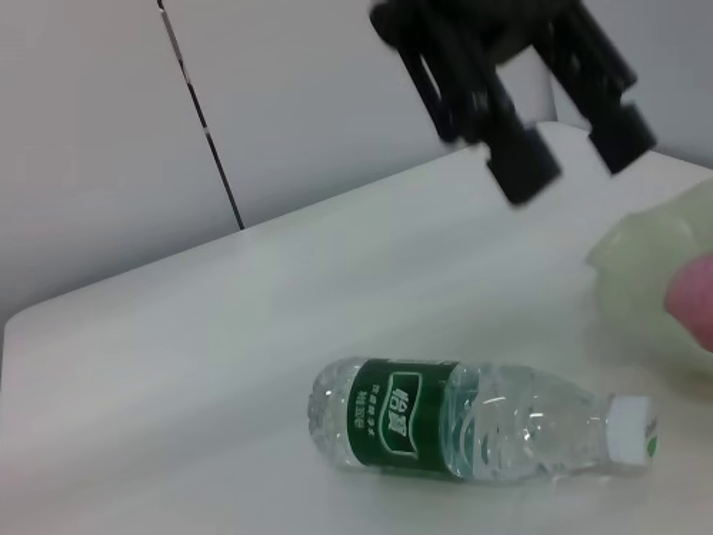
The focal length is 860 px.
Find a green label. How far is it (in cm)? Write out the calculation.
Location: (396, 394)
Endpoints: (395, 467), (404, 360)
Apparent size = √((404 - 395)² + (467 - 360)²) = 107 px
Real size ≈ 5.5 cm
Depth = focal length × real size / apparent size = 860 × 5.5 / 107 = 44.2 cm
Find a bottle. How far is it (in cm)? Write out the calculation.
Location: (485, 422)
Endpoints: (308, 413), (656, 431)
Apparent size = √((656 - 308)² + (431 - 413)²) = 348 px
Real size ≈ 17.8 cm
Depth = focal length × real size / apparent size = 860 × 17.8 / 348 = 44.0 cm
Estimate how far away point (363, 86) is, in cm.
88.2
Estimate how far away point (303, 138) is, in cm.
88.4
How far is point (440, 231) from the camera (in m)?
0.757
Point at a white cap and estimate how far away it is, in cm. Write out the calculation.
Location: (630, 414)
Endpoints: (631, 396), (631, 467)
Apparent size = 467 - 396 = 71 px
Real size ≈ 3.3 cm
Depth = focal length × real size / apparent size = 860 × 3.3 / 71 = 40.0 cm
